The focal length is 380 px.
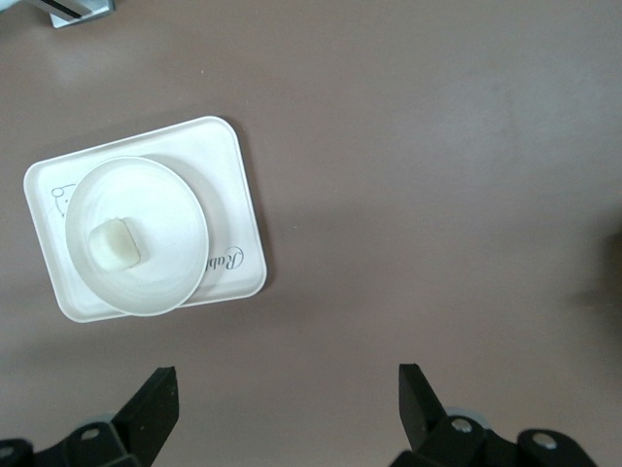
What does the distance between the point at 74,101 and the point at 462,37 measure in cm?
46.3

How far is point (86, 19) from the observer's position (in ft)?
1.468

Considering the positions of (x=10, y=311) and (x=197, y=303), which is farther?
(x=10, y=311)

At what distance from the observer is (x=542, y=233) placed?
40.0 centimetres

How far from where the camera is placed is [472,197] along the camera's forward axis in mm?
407

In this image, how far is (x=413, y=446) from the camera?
126 mm

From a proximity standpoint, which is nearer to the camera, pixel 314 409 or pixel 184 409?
pixel 314 409

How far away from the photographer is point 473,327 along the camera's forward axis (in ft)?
1.406

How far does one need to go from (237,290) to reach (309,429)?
0.205 metres

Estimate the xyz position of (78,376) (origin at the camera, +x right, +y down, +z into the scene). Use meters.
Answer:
(-0.339, 0.203, 0.537)

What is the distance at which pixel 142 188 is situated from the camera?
1.533 feet

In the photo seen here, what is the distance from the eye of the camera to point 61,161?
482 mm

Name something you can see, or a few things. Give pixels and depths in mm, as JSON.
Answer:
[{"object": "tray", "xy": [238, 195], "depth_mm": 448}]

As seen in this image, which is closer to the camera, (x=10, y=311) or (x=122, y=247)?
(x=122, y=247)

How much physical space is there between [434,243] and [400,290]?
66 mm

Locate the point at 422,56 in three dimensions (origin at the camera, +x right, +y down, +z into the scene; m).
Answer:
(0.114, -0.187, 0.393)

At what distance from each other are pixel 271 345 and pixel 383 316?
0.146 meters

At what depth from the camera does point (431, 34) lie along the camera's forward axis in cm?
38.8
